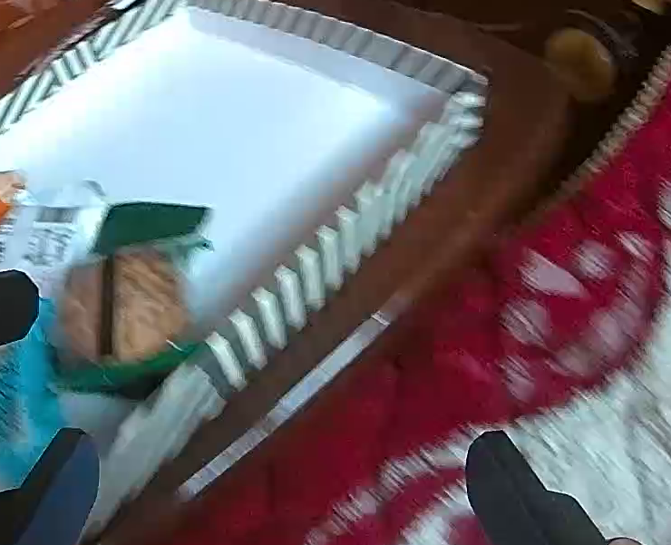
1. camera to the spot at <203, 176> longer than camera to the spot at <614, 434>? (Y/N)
Y
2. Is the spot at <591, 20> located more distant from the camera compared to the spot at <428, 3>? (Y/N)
N
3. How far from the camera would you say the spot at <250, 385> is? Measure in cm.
21.0cm
